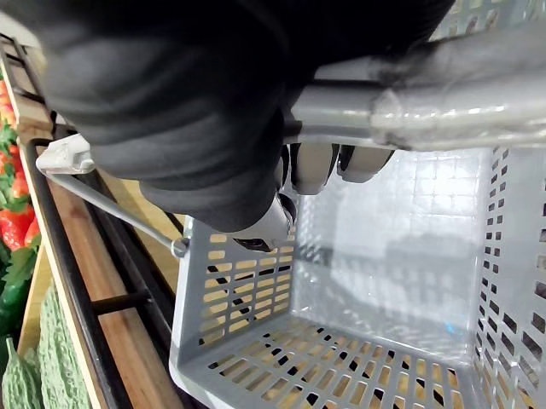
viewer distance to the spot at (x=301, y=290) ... 38.2 cm.
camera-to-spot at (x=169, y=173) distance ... 6.4 cm.
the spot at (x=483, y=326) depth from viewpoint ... 24.9 cm.
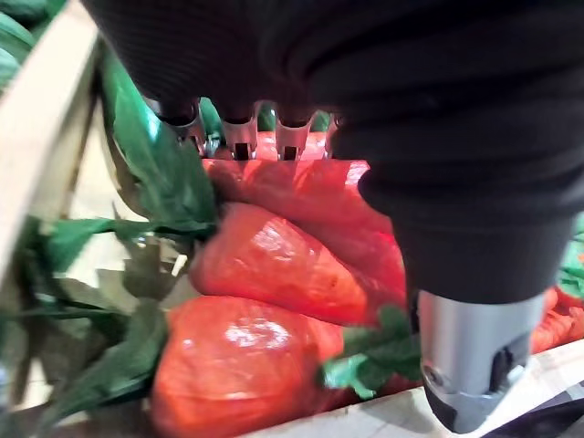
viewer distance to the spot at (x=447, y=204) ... 4.9 cm.
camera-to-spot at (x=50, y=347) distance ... 14.9 cm.
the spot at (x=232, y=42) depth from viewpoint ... 6.0 cm.
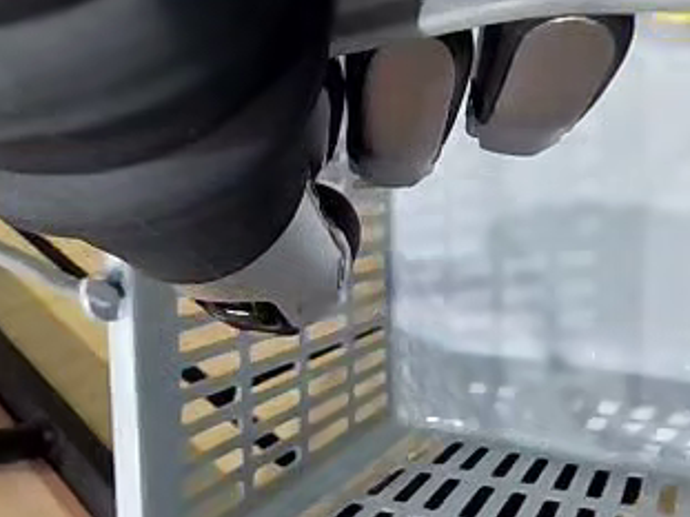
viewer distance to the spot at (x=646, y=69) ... 30.9 cm.
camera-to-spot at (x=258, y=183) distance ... 7.3 cm.
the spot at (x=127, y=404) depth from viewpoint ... 24.8 cm.
